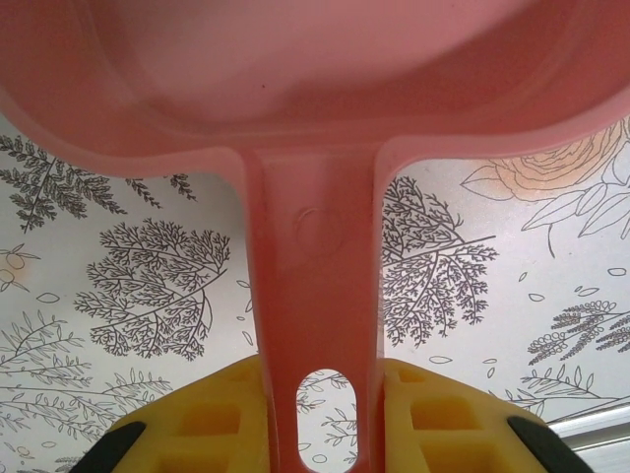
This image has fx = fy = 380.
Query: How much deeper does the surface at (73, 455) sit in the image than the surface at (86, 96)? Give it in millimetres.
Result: about 95mm
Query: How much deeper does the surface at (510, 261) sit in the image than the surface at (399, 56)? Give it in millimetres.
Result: about 27mm
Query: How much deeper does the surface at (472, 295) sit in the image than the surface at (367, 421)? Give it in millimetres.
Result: about 54mm
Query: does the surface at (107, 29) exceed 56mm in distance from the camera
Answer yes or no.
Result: yes
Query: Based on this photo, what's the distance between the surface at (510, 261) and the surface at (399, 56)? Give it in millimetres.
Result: about 73mm
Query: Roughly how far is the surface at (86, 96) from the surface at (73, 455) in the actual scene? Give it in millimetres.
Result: about 182mm
